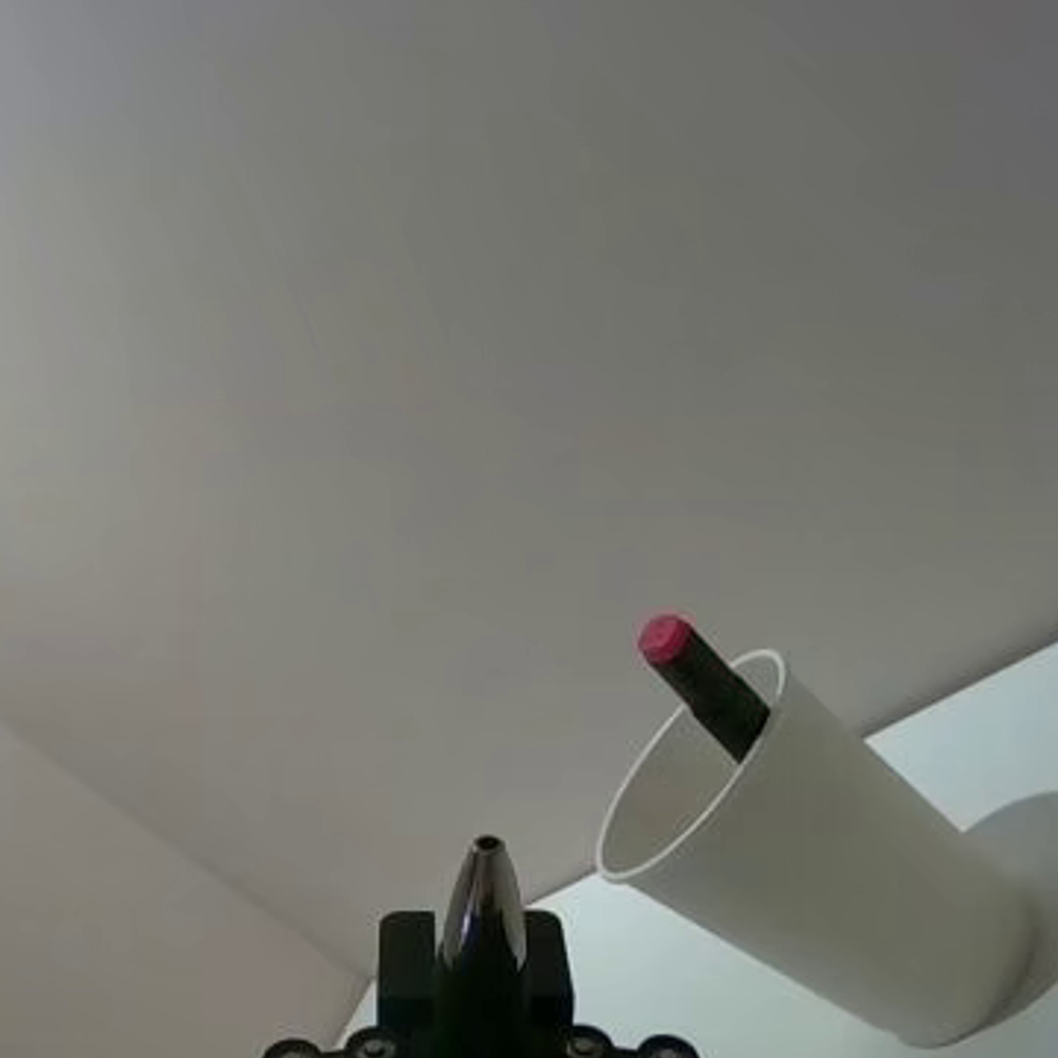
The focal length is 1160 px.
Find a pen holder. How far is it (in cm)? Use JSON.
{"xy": [806, 853], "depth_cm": 32.2}
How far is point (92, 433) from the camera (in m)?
0.66
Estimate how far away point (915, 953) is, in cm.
33.1
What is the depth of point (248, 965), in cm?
108.7
